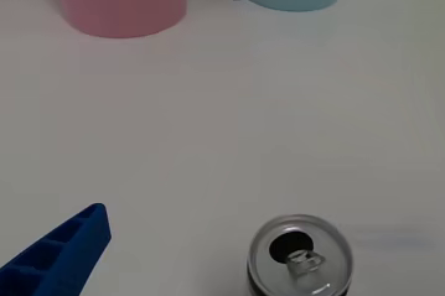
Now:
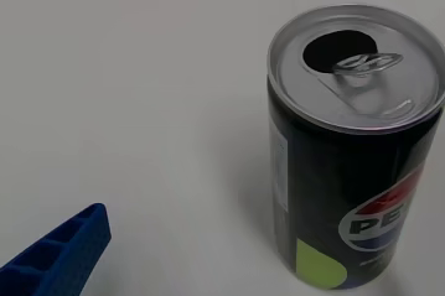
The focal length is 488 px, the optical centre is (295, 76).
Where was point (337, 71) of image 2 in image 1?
[288, 262]
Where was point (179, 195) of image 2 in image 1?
out of view
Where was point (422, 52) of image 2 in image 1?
[339, 250]
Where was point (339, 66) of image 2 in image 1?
[289, 258]
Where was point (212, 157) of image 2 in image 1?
[197, 290]
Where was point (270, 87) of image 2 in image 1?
[249, 270]
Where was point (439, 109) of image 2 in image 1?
[345, 290]
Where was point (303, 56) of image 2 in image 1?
[269, 249]
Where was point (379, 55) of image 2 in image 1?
[313, 254]
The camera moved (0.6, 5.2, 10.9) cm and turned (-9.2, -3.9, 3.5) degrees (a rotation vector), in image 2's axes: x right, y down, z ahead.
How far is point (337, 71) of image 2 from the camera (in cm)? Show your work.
Match in image 1: (288, 262)
Lens distortion: small
With the camera's turn undone = (288, 262) rotated by (9.2, 3.9, -3.5) degrees = (329, 176)
Shift in y = 176 − 71 = 105 px
Pixels from centre = 176 − 76 = 100 px
Depth = (focal length × move down − pixels from centre × move ahead) ÷ shift = (488 × 5.2 − 100 × 10.9) ÷ 105 = (2537.6 − 1090) ÷ 105 = 1447.6 ÷ 105 = 13.8 cm
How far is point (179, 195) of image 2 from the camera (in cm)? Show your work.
Match in image 1: out of view, so can't triangulate
Estimated depth ≈ 22.4 cm
